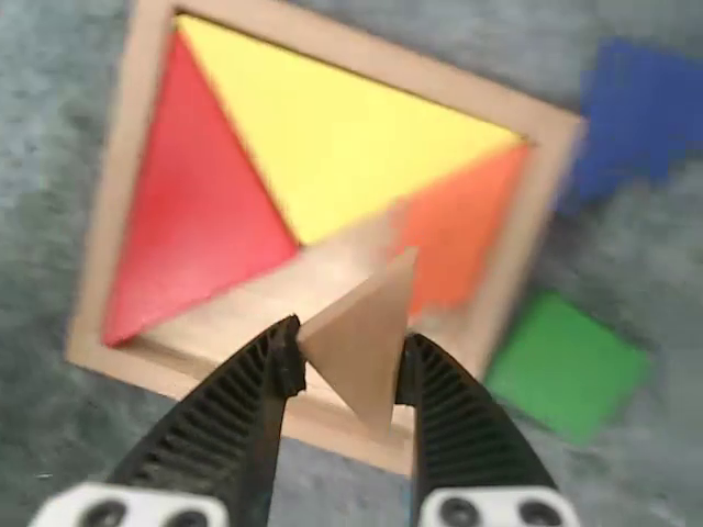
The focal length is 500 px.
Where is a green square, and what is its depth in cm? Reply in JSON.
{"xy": [567, 368], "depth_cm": 16.0}
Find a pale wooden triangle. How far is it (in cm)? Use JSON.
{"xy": [369, 318], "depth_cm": 11.1}
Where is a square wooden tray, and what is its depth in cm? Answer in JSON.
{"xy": [550, 154], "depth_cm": 14.0}
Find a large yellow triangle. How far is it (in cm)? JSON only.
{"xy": [328, 142], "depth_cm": 14.4}
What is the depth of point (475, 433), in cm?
9.0
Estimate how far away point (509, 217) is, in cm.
14.5
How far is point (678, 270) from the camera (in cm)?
15.4
